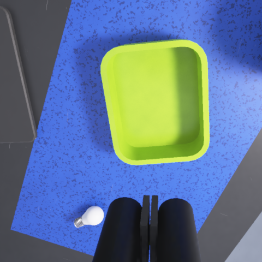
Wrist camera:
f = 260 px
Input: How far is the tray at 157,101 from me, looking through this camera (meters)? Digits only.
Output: 0.312
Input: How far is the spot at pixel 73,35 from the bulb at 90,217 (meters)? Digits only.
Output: 0.233
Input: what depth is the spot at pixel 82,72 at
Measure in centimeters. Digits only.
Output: 31.3
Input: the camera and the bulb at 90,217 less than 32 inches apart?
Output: Yes
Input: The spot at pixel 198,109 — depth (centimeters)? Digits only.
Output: 30.9
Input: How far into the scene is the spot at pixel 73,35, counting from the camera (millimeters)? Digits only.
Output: 299
